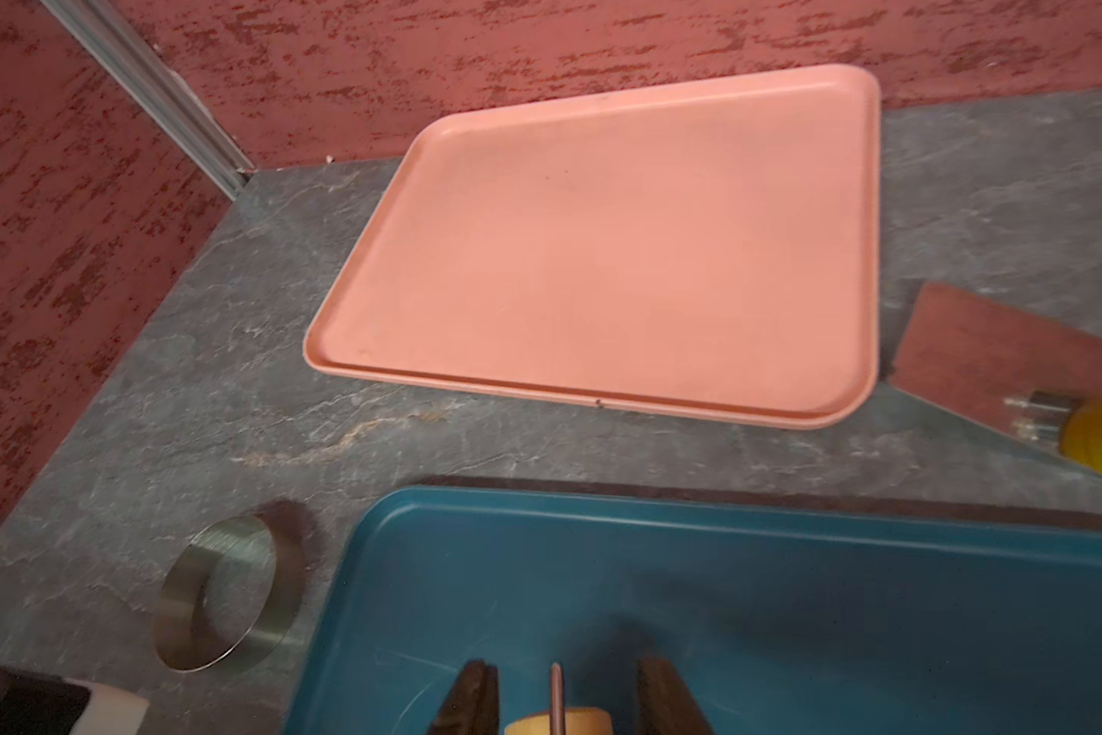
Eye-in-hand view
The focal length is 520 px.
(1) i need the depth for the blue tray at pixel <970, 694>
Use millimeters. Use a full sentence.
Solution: Relative to the camera, the blue tray at pixel <970, 694> sits at a depth of 191 millimeters.
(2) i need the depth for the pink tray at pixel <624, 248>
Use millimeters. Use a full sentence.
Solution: Relative to the camera, the pink tray at pixel <624, 248> sits at a depth of 354 millimeters.
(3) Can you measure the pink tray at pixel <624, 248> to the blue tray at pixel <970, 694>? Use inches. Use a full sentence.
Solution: The distance separating the pink tray at pixel <624, 248> and the blue tray at pixel <970, 694> is roughly 11.0 inches.
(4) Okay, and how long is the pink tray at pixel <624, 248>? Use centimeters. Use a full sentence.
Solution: The length of the pink tray at pixel <624, 248> is about 38.3 centimeters.
